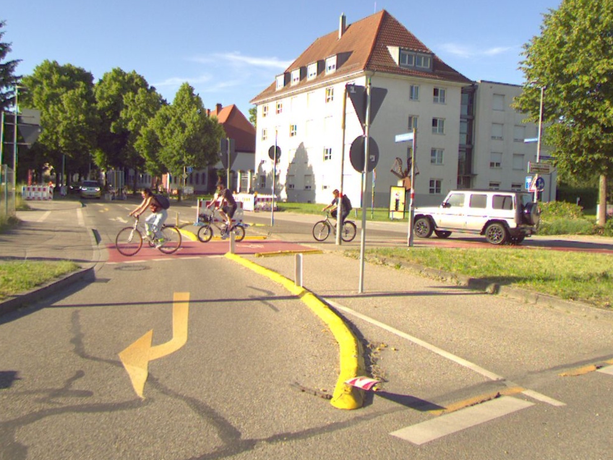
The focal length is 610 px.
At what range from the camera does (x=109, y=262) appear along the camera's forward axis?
12.9 metres

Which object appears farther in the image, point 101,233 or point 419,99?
point 419,99

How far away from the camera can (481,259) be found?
43.8 feet

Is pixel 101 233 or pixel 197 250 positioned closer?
pixel 197 250

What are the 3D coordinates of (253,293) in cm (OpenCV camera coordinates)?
(-83, 94, 940)

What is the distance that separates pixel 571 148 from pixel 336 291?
2502 cm

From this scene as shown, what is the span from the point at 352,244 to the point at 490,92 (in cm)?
4595

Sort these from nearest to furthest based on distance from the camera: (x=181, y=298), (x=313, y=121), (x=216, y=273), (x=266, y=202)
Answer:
(x=181, y=298) → (x=216, y=273) → (x=266, y=202) → (x=313, y=121)

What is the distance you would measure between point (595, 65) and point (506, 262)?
17468 mm

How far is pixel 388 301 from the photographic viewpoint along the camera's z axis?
896 centimetres

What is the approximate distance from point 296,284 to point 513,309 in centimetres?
323

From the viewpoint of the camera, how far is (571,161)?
3189 cm

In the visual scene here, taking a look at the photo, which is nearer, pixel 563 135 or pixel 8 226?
pixel 8 226

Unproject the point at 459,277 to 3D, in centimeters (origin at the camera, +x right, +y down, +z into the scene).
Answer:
(273, 81, 1145)

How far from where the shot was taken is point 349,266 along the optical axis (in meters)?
13.1

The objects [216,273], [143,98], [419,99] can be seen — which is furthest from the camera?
[143,98]

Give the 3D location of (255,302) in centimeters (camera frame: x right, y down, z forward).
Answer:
(-73, 98, 863)

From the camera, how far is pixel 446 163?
57821mm

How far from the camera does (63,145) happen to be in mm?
72438

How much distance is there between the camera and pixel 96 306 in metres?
8.07

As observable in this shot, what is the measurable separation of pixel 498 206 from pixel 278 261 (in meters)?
12.0

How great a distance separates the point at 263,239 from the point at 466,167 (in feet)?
145

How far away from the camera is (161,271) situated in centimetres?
1170
